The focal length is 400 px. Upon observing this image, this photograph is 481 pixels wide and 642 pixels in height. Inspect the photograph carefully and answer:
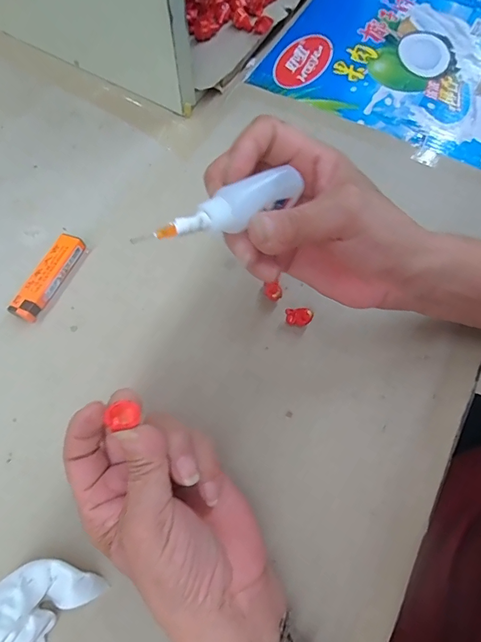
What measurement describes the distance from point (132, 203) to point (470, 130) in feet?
1.137

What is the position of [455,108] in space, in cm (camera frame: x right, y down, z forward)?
(22.5, -22.2, 42.4)

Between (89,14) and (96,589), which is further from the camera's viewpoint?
(89,14)

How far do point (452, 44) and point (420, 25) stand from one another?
0.046 meters

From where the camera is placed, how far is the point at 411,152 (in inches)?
15.74

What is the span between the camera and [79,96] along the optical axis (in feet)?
1.411

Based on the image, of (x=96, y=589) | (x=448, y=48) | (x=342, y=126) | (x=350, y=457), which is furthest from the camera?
(x=448, y=48)

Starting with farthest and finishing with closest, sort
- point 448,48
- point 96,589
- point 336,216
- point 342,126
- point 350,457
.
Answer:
point 448,48 > point 342,126 > point 350,457 > point 96,589 > point 336,216

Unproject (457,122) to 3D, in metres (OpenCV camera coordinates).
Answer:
(0.223, -0.203, 0.415)

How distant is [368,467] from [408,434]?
3.8 centimetres

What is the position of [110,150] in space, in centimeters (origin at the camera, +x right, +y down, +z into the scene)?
(-13.0, -17.1, 40.6)

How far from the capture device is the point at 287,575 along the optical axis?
0.852 feet

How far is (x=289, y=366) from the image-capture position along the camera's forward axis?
1.009 ft

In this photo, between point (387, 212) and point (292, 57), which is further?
point (292, 57)

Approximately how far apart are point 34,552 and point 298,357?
215 mm

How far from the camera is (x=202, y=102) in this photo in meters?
0.429

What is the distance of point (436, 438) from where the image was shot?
29.3 centimetres

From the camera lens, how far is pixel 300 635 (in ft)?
0.804

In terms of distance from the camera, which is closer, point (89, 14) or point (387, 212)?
point (387, 212)

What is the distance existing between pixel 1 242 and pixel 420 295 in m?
0.348

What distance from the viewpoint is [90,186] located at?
389mm

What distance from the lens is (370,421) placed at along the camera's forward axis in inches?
11.50

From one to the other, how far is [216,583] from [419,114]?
45.3 cm
